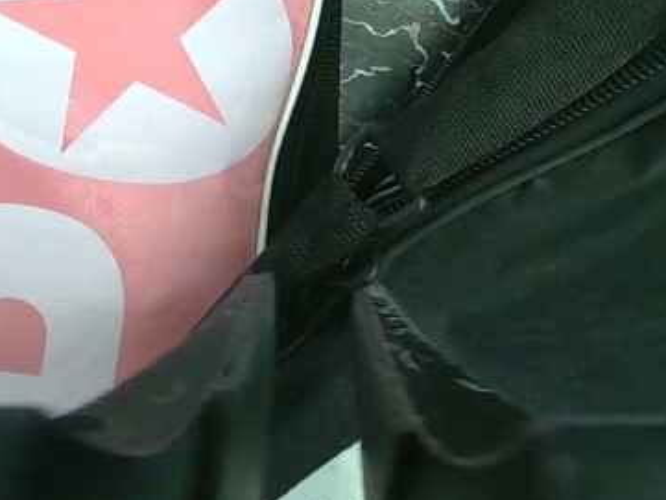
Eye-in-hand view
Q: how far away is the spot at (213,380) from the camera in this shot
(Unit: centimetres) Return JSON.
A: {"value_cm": 9}
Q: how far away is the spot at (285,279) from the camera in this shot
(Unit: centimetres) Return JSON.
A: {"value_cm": 17}
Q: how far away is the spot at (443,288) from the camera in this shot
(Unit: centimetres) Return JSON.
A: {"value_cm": 22}
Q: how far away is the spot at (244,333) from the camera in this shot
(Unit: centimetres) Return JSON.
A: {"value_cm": 11}
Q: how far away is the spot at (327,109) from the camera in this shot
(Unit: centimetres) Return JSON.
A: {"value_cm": 25}
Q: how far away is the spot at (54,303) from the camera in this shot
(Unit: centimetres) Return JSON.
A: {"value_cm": 21}
